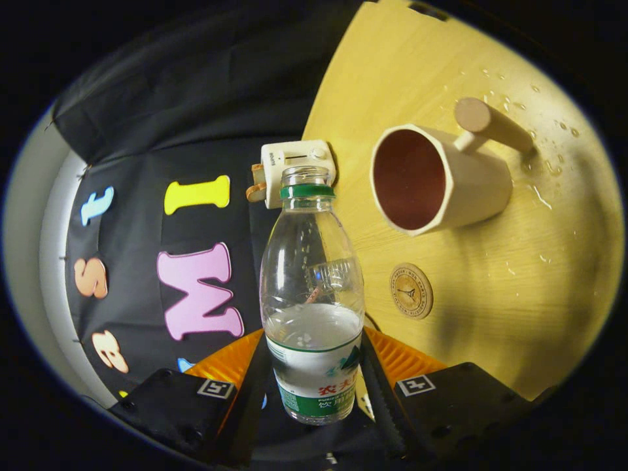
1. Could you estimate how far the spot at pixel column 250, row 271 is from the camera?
64.2 cm
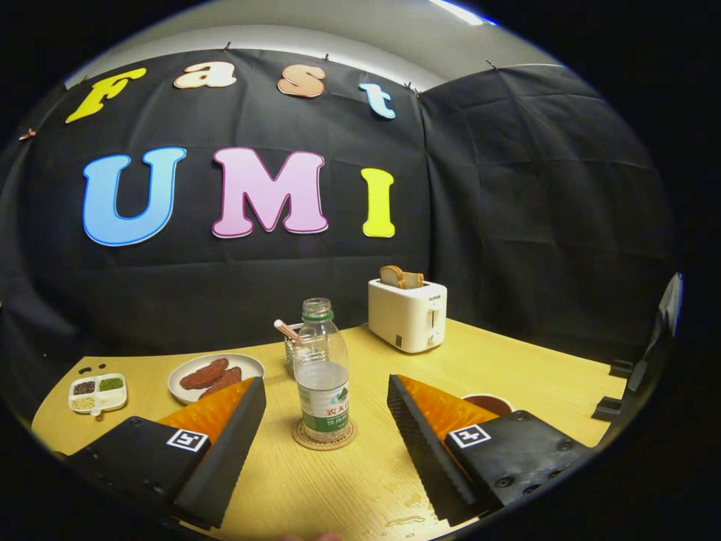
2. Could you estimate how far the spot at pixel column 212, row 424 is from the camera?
7.0 cm
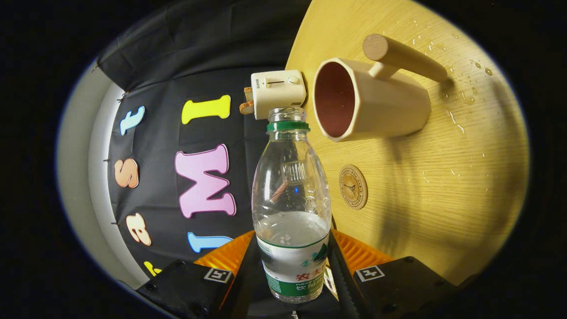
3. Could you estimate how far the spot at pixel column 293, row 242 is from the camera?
9.3 cm
